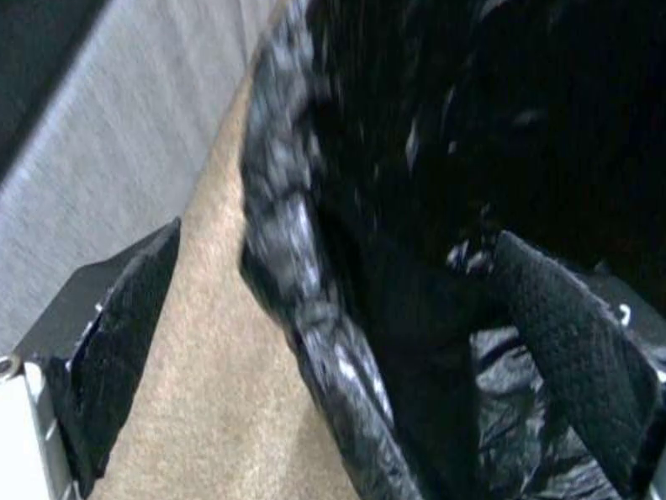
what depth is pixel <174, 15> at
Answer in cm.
34.4 centimeters.

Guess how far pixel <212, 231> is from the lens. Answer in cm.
42.5 centimeters.

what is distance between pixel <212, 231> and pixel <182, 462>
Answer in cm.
17.2 centimeters.

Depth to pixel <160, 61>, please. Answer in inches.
13.4 inches.

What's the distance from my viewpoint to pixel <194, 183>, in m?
0.417 meters.

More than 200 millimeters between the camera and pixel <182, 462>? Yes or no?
Yes.

